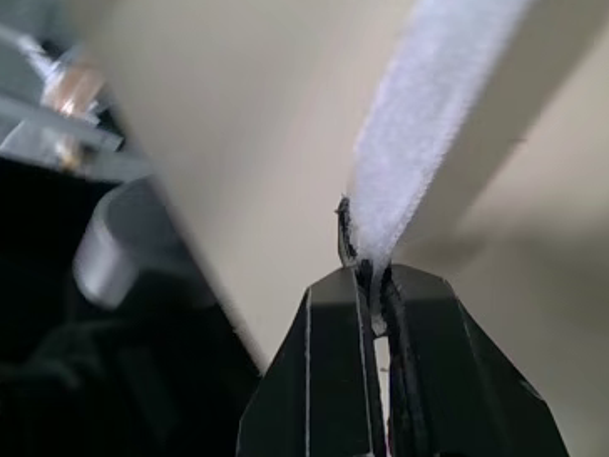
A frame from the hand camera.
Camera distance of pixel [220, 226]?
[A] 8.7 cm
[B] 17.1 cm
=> [B]
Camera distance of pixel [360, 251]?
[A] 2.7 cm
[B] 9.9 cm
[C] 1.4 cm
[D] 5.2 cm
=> [B]
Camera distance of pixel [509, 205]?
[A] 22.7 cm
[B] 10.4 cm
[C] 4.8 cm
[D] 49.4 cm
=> [B]
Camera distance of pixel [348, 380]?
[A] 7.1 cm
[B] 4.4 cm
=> [A]
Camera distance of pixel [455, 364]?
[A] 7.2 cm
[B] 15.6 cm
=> [A]
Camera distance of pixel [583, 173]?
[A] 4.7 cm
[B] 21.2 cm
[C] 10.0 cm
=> [C]
